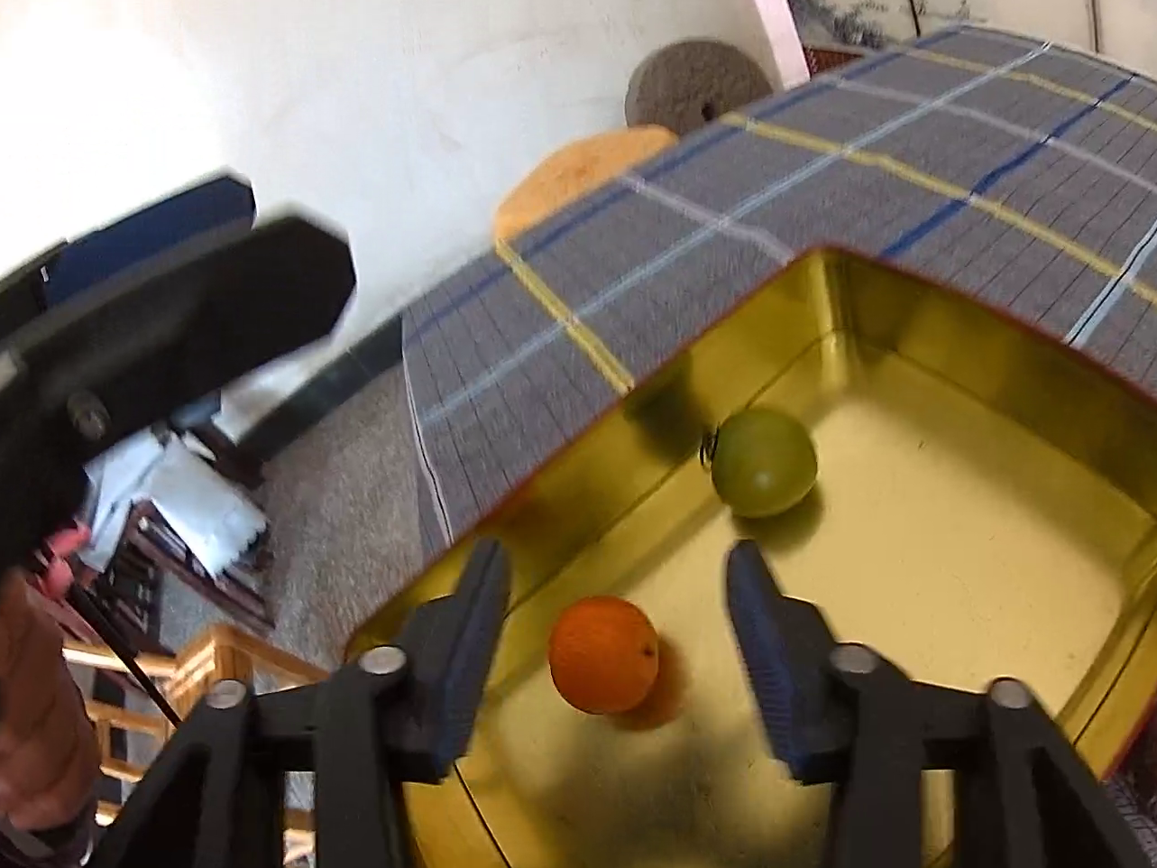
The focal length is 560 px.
Which way should the green fruit at x=760, y=451 slide to reach the nearer side edge of the photo, right or left? Answer: right
Is a rightward sweep from the image centre the one that risks meeting the gold tray at x=1005, y=508? Answer: yes
